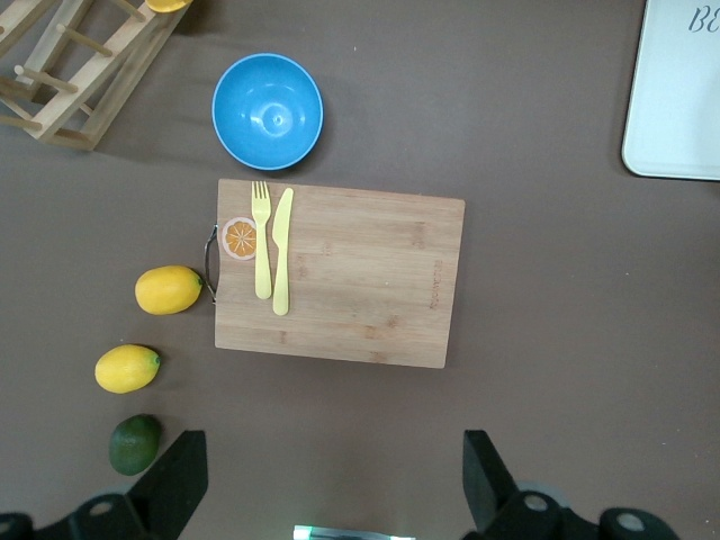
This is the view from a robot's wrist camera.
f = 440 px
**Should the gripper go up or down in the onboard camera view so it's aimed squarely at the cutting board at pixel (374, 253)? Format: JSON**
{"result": "up"}

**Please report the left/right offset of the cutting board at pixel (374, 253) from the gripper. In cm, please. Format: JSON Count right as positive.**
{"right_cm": 2.4}

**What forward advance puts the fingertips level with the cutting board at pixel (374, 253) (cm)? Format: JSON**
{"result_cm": 43.2}

